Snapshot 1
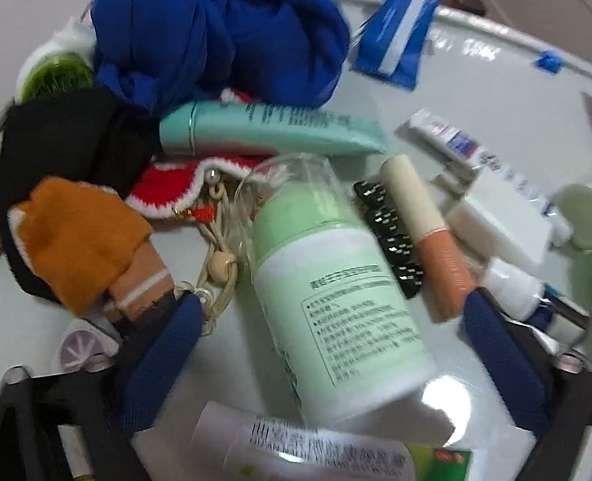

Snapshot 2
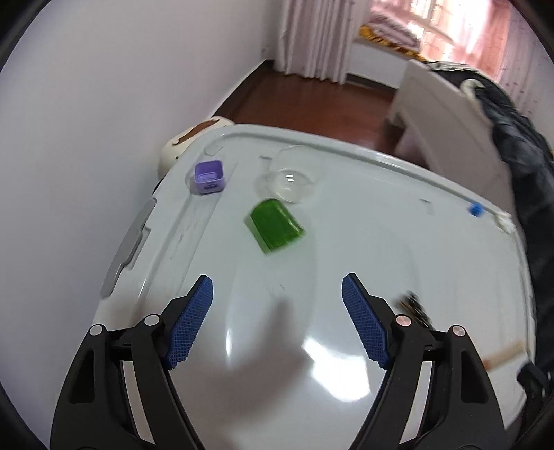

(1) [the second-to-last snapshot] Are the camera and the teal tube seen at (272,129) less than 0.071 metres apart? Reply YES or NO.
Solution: NO
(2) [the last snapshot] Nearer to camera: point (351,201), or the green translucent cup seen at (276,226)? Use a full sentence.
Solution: Checking point (351,201) against the green translucent cup seen at (276,226), the one with less depth is the green translucent cup seen at (276,226).
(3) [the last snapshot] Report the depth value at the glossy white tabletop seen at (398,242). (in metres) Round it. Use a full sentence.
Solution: The camera sees the glossy white tabletop seen at (398,242) at a depth of 0.21 metres.
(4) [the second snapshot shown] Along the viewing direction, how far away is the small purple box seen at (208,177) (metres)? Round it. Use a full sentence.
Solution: By my estimate, the small purple box seen at (208,177) is 0.21 metres from the camera.
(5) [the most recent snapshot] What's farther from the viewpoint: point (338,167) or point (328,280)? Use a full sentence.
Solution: When point (338,167) and point (328,280) are compared by camera distance, the farther is point (338,167).
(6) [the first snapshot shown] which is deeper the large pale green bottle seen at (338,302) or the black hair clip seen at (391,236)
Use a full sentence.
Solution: Between the large pale green bottle seen at (338,302) and the black hair clip seen at (391,236), the one lying at greater depth is the black hair clip.
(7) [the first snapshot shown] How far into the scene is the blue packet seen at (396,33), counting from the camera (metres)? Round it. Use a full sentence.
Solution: The distance between the lens and the blue packet seen at (396,33) is 0.19 metres.
